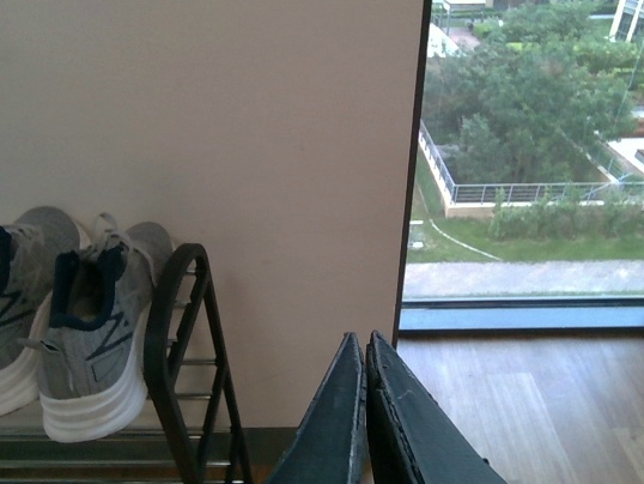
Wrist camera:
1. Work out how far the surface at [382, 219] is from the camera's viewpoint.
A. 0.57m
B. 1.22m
A
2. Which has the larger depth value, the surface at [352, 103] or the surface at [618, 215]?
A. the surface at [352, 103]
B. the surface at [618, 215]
B
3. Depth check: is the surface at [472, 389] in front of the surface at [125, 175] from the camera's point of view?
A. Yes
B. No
B
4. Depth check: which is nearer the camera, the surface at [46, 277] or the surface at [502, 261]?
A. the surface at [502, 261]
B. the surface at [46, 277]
B
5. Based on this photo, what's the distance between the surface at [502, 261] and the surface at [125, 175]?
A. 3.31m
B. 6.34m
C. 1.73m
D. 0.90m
D
